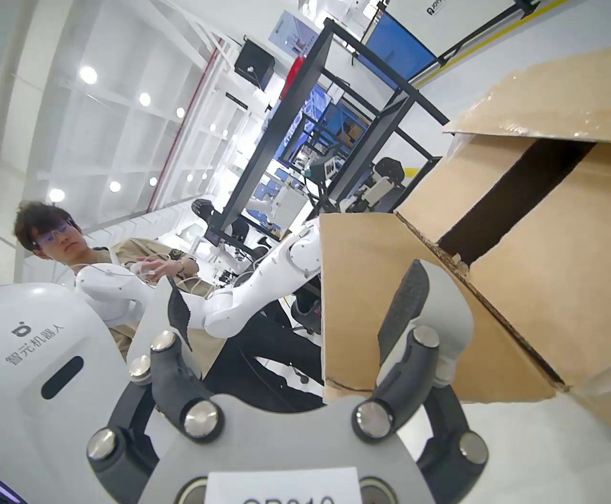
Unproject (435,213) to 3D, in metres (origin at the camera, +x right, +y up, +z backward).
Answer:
(0.171, 0.049, -0.282)

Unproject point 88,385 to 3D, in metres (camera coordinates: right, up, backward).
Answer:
(-0.300, -0.188, -0.320)

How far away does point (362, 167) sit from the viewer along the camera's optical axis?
76.6 centimetres

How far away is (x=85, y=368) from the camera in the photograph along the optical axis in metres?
0.328

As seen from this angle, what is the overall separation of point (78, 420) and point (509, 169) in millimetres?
597

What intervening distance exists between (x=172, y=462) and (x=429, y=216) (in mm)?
321

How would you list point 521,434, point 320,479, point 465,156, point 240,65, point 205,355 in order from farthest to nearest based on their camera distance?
point 240,65 → point 205,355 → point 465,156 → point 521,434 → point 320,479

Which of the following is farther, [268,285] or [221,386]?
[221,386]

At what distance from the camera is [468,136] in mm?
293

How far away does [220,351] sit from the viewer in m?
0.818

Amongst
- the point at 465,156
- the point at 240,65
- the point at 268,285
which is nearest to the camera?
the point at 465,156

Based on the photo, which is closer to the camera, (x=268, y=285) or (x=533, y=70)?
(x=533, y=70)

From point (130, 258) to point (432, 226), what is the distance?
99.7 cm

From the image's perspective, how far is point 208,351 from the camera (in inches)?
31.82

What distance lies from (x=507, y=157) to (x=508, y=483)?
33.1cm

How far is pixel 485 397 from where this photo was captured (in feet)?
0.449

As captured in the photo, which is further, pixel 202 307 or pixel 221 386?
pixel 221 386

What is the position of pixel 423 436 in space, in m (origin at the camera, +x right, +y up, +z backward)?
(0.166, -0.241, -0.296)

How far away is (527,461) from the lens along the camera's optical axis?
20.0 cm

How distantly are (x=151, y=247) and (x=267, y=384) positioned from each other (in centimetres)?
71.3

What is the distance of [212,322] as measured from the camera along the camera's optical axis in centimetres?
60.3

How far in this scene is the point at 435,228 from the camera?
0.886 feet

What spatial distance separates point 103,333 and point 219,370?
53.6cm
